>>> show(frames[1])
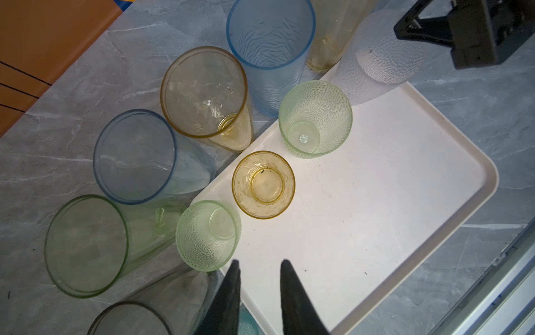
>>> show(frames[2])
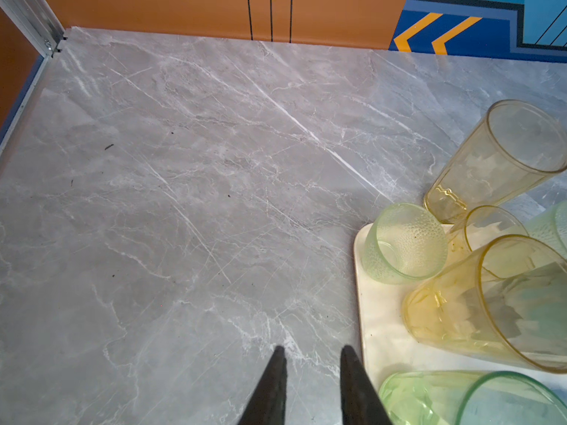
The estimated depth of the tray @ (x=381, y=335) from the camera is 27.8 cm.
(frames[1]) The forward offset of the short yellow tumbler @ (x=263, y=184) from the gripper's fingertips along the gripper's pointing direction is 18.5 cm.
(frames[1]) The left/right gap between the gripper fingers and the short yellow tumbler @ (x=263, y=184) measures 0.7 cm to the right.
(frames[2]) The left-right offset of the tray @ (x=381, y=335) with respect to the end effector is 7.7 cm to the right.
